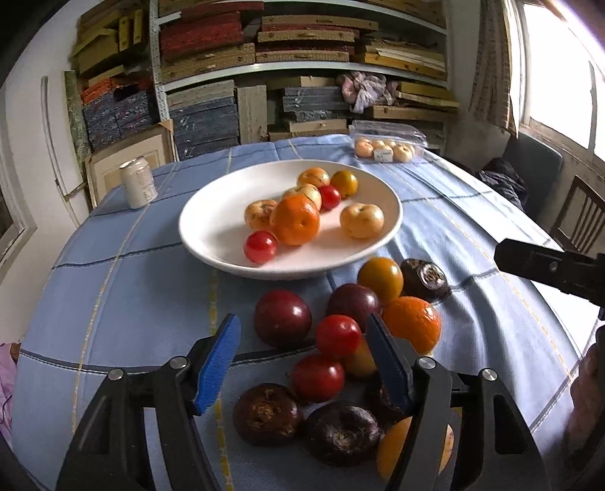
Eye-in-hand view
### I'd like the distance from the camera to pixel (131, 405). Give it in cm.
approximately 5.0 cm

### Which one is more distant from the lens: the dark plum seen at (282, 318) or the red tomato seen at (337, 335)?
the dark plum

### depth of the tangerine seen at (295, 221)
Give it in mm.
approximately 205 mm

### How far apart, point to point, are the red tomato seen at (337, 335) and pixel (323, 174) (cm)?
approximately 22.3 cm

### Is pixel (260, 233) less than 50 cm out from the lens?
yes

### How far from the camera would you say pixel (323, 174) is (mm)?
approximately 287 mm

